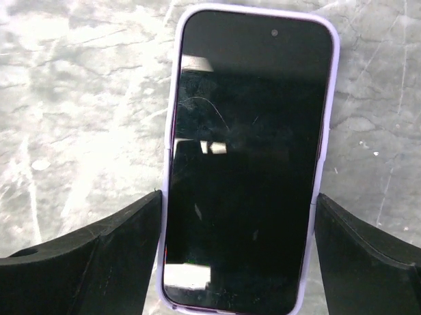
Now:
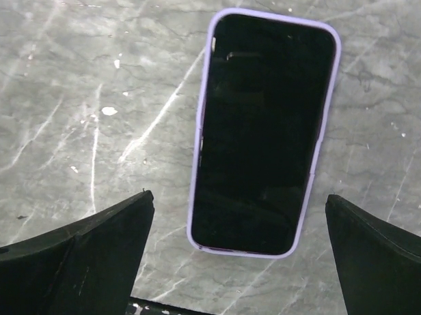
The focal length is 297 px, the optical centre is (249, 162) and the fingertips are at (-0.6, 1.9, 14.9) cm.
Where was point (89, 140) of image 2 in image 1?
[26, 198]
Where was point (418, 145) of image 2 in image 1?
[395, 163]
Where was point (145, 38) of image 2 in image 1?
[63, 82]
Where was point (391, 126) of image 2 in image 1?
[361, 145]
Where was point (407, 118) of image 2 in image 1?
[378, 135]
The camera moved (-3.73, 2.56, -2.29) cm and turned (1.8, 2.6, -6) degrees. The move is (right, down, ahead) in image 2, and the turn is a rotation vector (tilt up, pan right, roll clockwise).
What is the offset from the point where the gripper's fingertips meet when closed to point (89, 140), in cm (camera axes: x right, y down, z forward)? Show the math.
In image 1: (26, 198)
Lens distortion: small
Without the rotation = (26, 198) rotated by (-1.8, -2.6, 6) degrees = (0, 184)
Parallax in x = 0 - 89 = -89 px
Pixels from centre = 0 - 249 = -249 px
Depth = (focal length × move right - pixels from centre × move ahead) / parallax = (297 × (-3.73) - (-249) × (-2.29)) / (-89) = (-1107.81 - 570.21) / (-89) = -1678.02 / (-89) = 18.9 cm
Right of the camera = (x - centre x) × depth / focal length = (89 - 249) × 18.9 / 297 = -10.2 cm
Down from the camera = (y - centre y) × depth / focal length = (140 - 162) × 18.9 / 297 = -1.4 cm
Offset = (right, down, depth) - fingertips = (-10.2, -1.4, 18.9) - (-0.6, 1.9, 14.9) = (-9.6, -3.3, 4.0) cm
Between the fingers? no
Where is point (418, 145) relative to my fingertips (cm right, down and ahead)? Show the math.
In image 1: (395, 163)
Lens distortion: small
Without the rotation = (395, 163) rotated by (-1.8, -2.6, 6) degrees = (377, 186)
Parallax in x = 377 - 418 = -41 px
Pixels from centre = 377 - 249 = 128 px
Depth = (focal length × move right - pixels from centre × move ahead) / parallax = (297 × (-3.73) - 128 × (-2.29)) / (-41) = (-1107.81 - (-293.12)) / (-41) = -814.69 / (-41) = 19.9 cm
Right of the camera = (x - centre x) × depth / focal length = (418 - 249) × 19.9 / 297 = 11.3 cm
Down from the camera = (y - centre y) × depth / focal length = (145 - 162) × 19.9 / 297 = -1.1 cm
Offset = (right, down, depth) - fingertips = (11.3, -1.1, 19.9) - (-0.6, 1.9, 14.9) = (11.9, -3.0, 5.0) cm
Between the fingers? no
